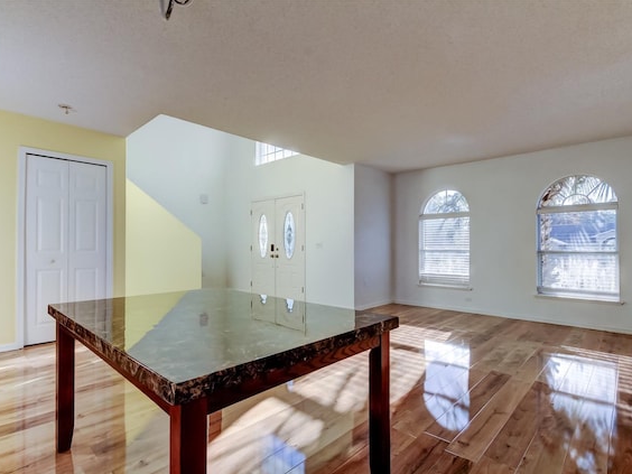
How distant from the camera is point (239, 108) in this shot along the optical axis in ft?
10.9

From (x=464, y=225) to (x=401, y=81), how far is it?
348 centimetres

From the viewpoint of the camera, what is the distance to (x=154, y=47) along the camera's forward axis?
2.32 m

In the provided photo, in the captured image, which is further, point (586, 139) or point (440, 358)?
point (586, 139)

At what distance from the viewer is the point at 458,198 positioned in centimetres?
561

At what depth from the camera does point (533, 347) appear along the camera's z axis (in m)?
3.48

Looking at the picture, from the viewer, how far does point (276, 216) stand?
6.96 metres

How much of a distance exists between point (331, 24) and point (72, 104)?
8.99 ft

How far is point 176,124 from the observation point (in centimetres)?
722

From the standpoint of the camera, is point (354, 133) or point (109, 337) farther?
point (354, 133)

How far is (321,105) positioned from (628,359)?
150 inches

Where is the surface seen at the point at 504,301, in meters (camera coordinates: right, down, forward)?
(2.88, 0.99, 5.03)

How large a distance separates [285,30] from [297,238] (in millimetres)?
4592

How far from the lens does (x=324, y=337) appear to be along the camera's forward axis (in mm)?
1082

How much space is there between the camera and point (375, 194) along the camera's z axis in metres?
6.00

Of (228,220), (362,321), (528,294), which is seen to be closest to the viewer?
(362,321)

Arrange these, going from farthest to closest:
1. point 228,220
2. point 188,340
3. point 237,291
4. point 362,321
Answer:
1. point 228,220
2. point 237,291
3. point 362,321
4. point 188,340

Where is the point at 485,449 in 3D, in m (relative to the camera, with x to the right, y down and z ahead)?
(0.90, 1.13, 1.75)

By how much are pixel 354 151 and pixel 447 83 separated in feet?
7.19

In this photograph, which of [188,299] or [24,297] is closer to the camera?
[188,299]

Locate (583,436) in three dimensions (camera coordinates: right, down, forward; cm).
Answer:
(152, 113, 185)

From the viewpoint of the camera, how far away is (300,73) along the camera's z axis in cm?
266

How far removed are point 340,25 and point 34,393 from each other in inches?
131
